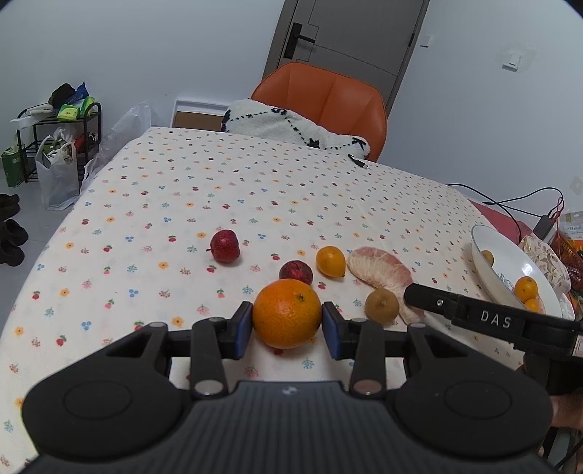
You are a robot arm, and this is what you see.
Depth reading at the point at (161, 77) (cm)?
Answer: About 126.4 centimeters.
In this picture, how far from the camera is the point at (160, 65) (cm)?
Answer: About 121.2 centimeters.
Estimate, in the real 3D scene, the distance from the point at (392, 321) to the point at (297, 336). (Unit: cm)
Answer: About 11.1 centimeters.
